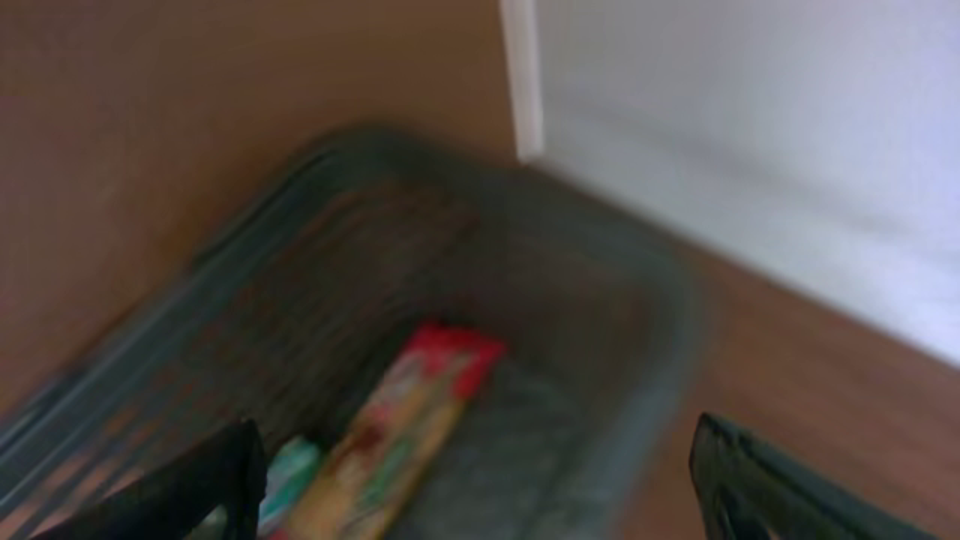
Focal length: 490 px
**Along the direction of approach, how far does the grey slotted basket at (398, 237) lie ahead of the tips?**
approx. 340 mm

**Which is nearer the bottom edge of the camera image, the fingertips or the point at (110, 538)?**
the point at (110, 538)

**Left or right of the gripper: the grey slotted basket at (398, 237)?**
left

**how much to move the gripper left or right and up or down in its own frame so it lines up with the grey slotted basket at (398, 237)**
left 75 mm, then down 96 mm

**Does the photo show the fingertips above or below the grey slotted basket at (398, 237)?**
below

